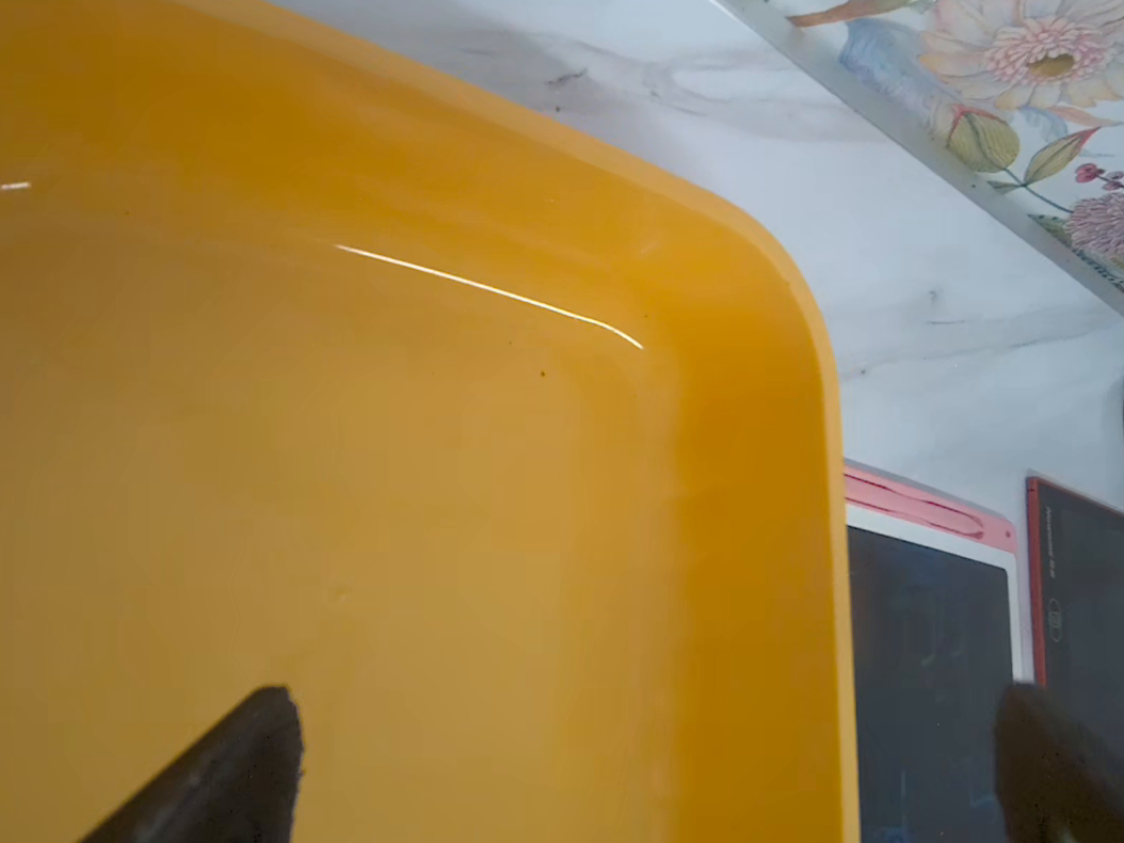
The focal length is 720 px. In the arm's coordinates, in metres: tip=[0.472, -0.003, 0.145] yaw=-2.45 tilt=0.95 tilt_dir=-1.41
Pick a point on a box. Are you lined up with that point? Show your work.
Box: at (194, 363)
Where the gripper would land, going straight down: (379, 647)
Offset right in the image ≈ -0.054 m
Offset up in the image ≈ 0.065 m
Image right, in the arm's axes = (cos(yaw), sin(yaw)) = (cos(-2.45), sin(-2.45)) = (-0.770, -0.638)
Image up, in the arm's axes = (-sin(yaw), cos(yaw)) = (0.638, -0.770)
Move = offset right × image right + offset up × image up = -0.054 × (-0.770, -0.638) + 0.065 × (0.638, -0.770) = (0.083, -0.016) m
Goal = tip + move = (0.472, -0.003) + (0.083, -0.016) = (0.555, -0.019) m
Distance to move = √(0.083² + (-0.016)²) = 0.085 m
Lined up (within 0.02 m)? 0.085 ≥ 0.02, so no
